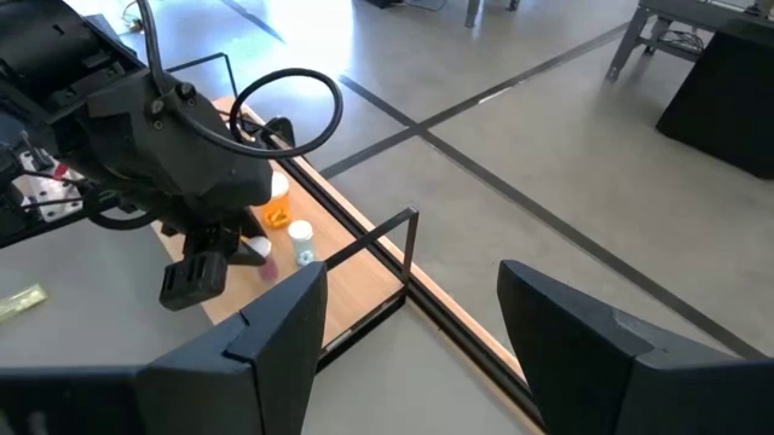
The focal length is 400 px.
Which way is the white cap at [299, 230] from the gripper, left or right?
left
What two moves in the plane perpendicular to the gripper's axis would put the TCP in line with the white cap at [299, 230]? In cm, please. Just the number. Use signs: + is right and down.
(-10.8, 11.2)
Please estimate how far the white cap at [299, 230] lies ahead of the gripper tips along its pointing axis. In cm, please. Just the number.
31.5
